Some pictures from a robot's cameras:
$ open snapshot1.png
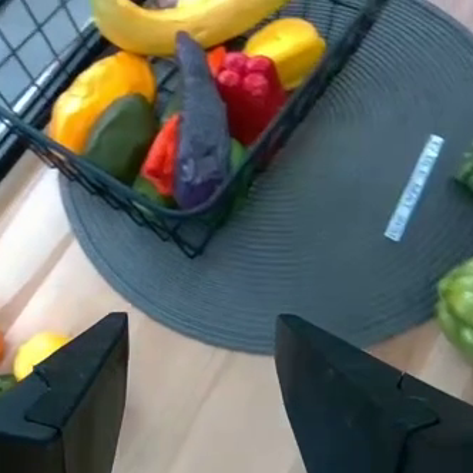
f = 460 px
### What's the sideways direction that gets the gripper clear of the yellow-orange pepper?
right

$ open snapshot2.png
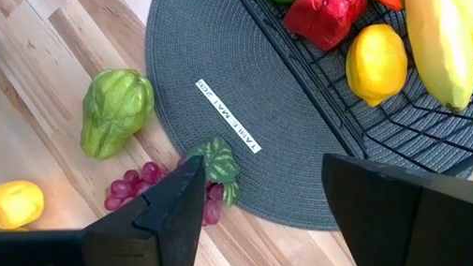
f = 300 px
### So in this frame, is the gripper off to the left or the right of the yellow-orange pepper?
right

